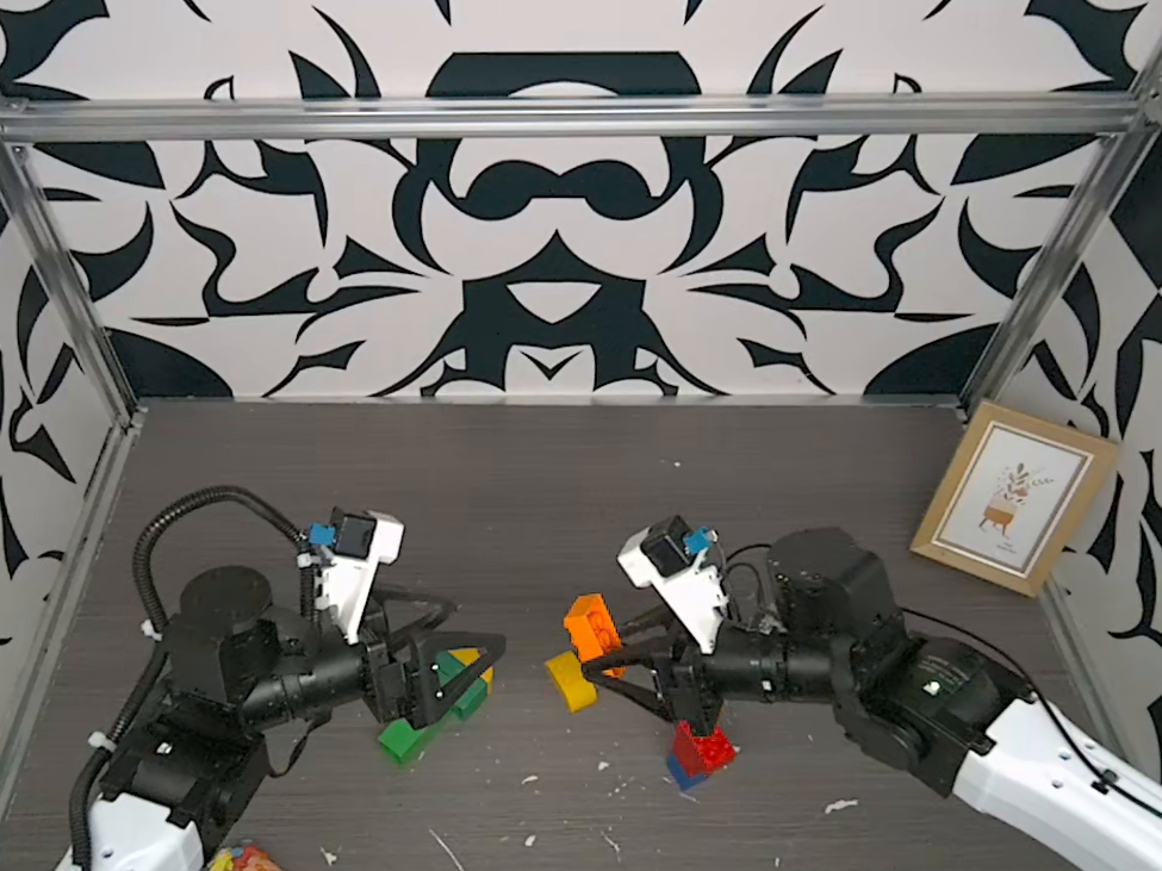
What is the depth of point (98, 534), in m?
1.13
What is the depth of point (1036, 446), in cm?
99.5
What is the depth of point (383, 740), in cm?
90.0
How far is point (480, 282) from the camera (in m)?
1.12
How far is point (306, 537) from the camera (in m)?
0.63
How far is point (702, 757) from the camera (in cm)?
82.3
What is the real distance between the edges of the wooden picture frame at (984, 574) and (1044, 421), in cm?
18.7
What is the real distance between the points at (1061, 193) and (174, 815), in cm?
107.6
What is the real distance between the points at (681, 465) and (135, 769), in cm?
79.1
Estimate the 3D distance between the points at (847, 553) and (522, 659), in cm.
48.1
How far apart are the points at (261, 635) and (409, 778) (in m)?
0.39
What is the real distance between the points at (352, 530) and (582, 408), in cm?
65.9
